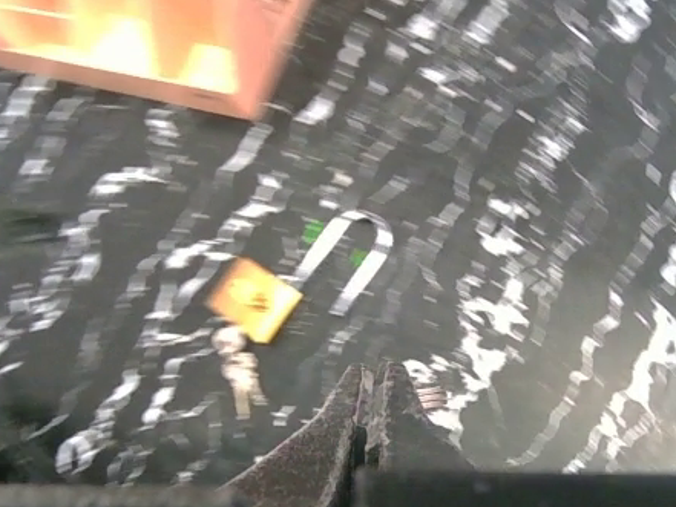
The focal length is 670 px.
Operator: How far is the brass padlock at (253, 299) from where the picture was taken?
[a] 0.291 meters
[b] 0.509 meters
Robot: b
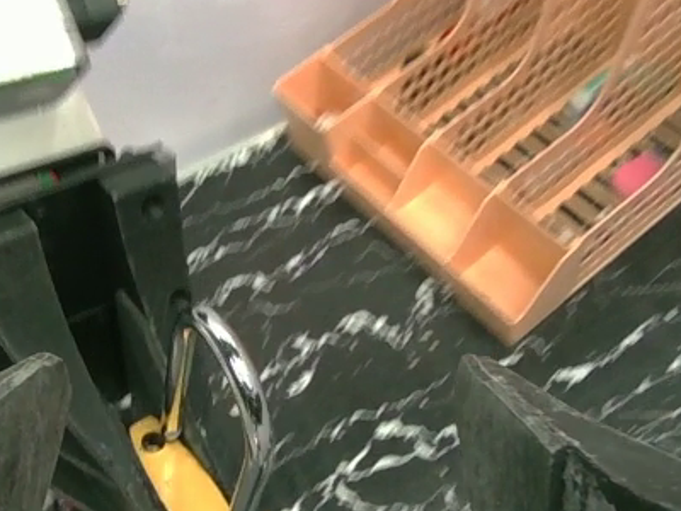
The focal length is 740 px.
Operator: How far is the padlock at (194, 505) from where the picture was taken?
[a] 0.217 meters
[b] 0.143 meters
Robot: a
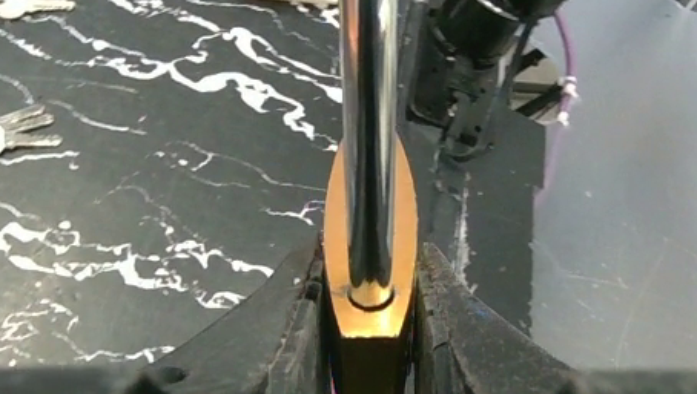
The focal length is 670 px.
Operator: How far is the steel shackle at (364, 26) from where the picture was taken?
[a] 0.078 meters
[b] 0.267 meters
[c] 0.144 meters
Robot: a
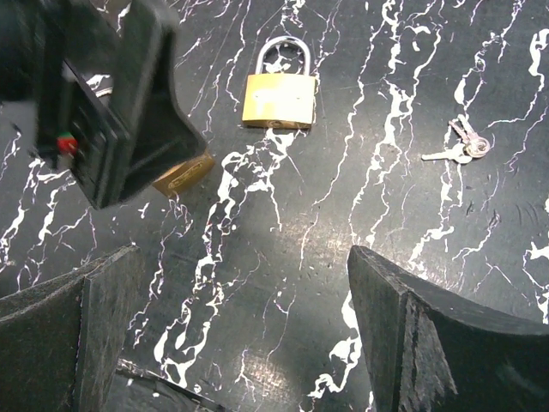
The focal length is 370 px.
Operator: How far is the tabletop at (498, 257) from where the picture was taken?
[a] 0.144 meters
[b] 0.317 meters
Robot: b
